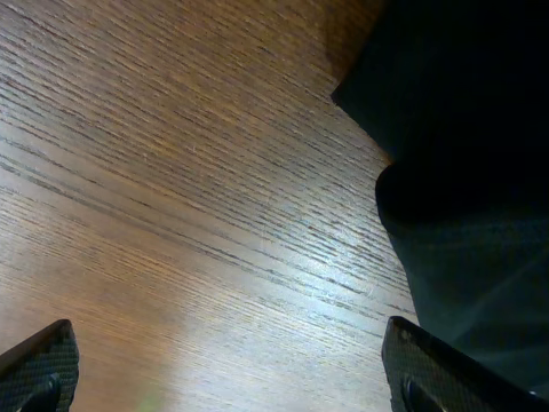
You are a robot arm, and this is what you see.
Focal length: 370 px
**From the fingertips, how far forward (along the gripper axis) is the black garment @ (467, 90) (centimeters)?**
About 2.5 cm, forward only.

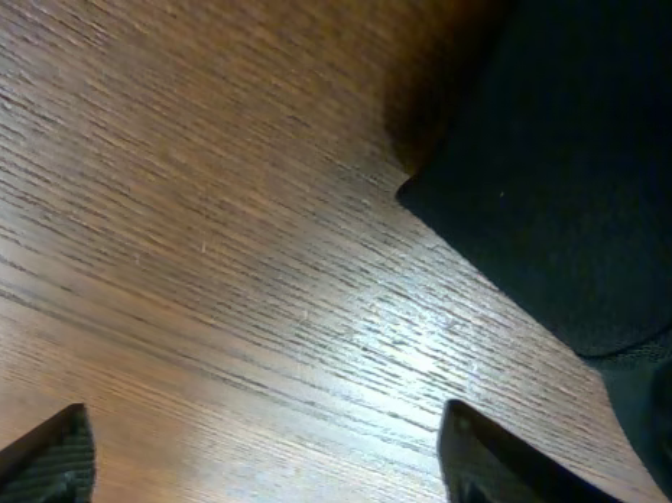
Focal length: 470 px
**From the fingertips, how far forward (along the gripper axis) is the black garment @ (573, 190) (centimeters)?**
About 0.8 cm, forward only.

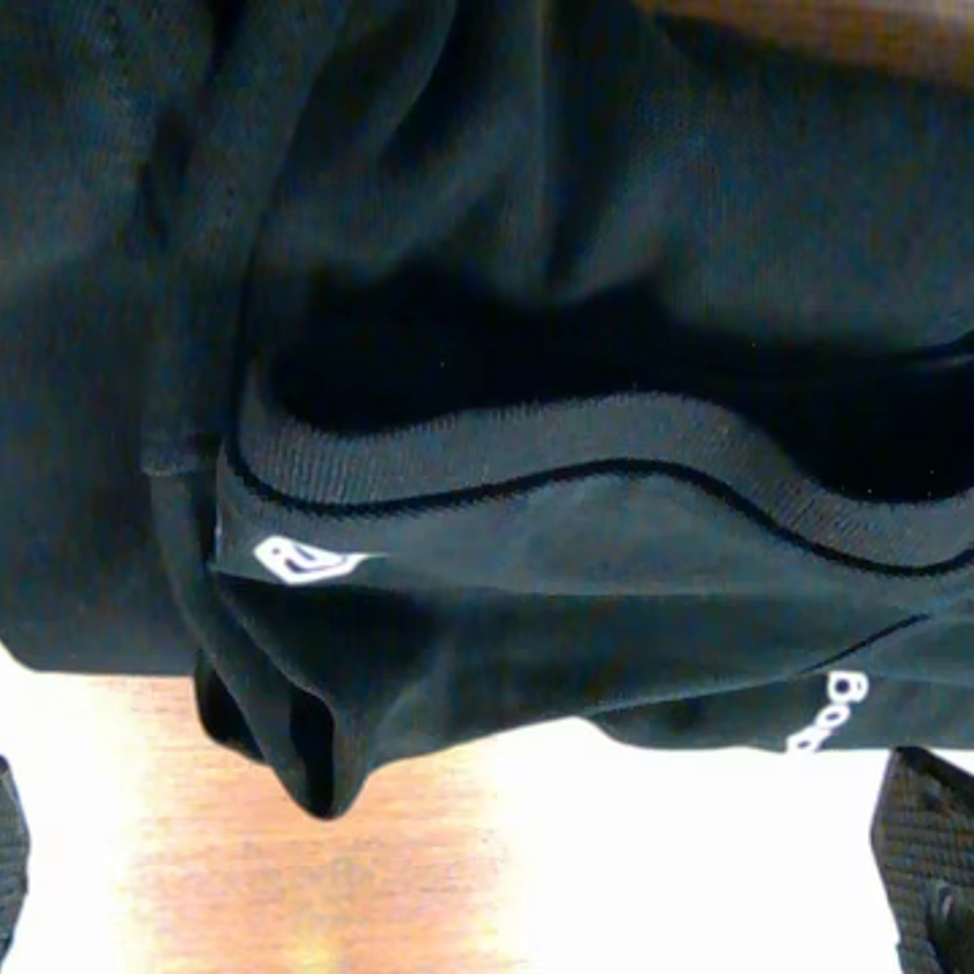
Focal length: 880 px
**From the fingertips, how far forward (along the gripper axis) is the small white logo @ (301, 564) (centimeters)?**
About 5.8 cm, forward only.

